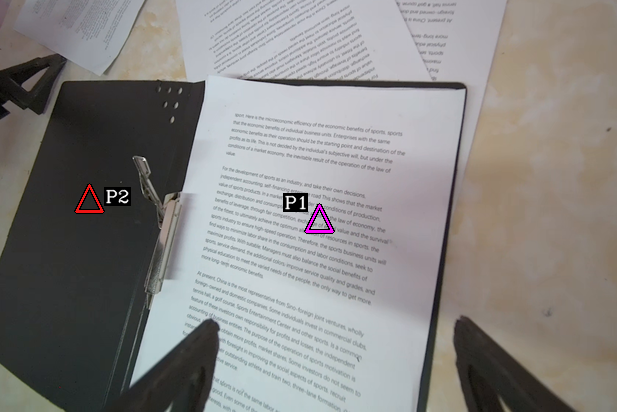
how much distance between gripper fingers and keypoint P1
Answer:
94 mm
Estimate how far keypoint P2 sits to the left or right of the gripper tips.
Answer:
263 mm left
